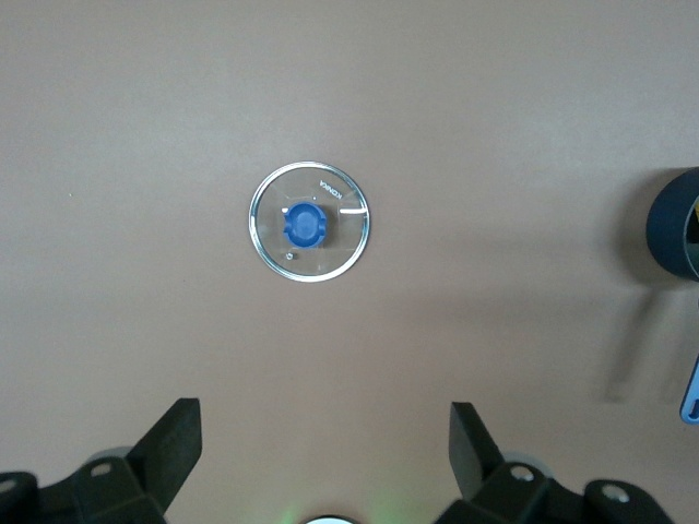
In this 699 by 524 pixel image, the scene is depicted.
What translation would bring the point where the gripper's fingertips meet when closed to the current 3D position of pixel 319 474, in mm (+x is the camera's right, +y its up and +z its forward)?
(-44, -275, 520)

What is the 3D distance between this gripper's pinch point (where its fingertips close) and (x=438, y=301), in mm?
482

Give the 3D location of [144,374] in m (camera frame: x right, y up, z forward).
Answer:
(-0.328, -0.171, 0.663)

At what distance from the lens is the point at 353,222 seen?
0.61 meters

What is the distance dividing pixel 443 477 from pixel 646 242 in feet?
1.54

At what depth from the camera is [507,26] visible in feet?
1.83

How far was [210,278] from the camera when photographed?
2.072ft

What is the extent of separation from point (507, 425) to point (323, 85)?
575 mm

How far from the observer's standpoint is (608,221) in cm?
59.6

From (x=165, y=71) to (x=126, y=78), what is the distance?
0.06 m

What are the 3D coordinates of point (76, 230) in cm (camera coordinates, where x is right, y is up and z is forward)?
(-41.1, 5.3, 62.5)

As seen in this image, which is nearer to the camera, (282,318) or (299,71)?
(299,71)

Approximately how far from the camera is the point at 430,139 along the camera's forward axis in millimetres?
586

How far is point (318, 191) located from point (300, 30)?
0.22 metres

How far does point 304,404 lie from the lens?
663 mm

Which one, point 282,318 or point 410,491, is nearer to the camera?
point 282,318

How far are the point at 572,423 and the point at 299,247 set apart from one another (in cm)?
50.1

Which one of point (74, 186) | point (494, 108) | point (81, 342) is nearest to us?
point (494, 108)

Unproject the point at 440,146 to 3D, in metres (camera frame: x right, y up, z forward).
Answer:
(0.122, 0.167, 0.587)

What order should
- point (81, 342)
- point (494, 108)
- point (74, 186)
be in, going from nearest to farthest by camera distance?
point (494, 108), point (74, 186), point (81, 342)

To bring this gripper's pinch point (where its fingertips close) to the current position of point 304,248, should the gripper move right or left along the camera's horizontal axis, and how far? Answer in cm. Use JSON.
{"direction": "left", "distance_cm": 5.5}

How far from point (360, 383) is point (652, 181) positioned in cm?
50.9

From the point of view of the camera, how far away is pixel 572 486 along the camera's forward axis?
2.206 ft

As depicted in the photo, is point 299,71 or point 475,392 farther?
point 475,392

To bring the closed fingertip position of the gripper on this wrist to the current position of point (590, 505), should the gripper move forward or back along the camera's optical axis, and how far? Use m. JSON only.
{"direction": "back", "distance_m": 0.068}

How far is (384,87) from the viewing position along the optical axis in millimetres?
576

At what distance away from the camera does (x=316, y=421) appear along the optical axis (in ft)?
2.19
